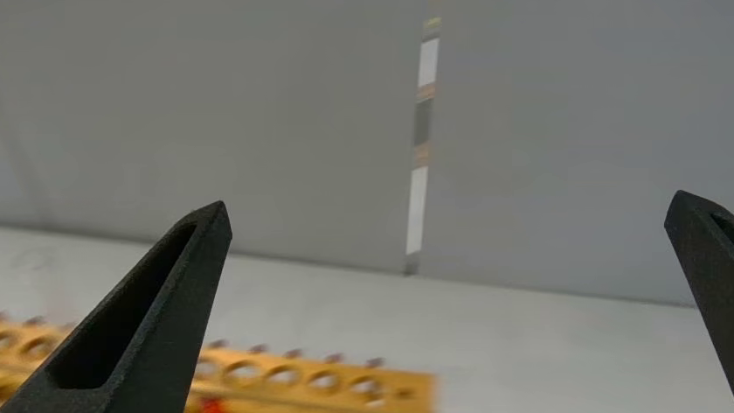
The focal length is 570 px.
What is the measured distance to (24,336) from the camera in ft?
1.384

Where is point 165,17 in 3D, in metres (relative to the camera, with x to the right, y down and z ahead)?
(-0.158, -0.148, 0.467)

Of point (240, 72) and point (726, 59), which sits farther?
point (240, 72)

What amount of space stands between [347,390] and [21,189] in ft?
1.454

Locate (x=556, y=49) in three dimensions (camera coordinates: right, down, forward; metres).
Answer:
(0.142, -0.117, 0.423)

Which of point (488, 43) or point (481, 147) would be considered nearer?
point (488, 43)

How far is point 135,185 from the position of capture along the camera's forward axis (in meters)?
0.588

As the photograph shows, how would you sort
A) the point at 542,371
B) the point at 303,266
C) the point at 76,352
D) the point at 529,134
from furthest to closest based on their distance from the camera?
1. the point at 303,266
2. the point at 542,371
3. the point at 529,134
4. the point at 76,352

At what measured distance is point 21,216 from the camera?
0.648 m

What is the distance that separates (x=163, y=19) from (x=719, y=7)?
413mm

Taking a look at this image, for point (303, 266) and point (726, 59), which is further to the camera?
point (303, 266)

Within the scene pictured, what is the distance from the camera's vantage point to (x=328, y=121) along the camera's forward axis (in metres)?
0.499

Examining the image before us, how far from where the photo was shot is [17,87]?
538mm

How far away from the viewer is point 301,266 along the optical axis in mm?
607

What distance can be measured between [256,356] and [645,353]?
36.0cm

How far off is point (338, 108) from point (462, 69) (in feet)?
0.360

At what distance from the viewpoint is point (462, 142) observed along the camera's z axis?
487 millimetres

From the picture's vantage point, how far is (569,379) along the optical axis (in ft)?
1.619

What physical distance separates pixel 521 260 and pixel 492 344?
3.57 inches

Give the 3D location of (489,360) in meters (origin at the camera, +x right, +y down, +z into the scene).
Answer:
(0.114, 0.142, 0.510)

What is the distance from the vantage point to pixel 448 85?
0.457m

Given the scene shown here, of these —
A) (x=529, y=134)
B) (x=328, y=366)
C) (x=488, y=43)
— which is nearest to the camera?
(x=328, y=366)

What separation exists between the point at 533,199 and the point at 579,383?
0.170 m
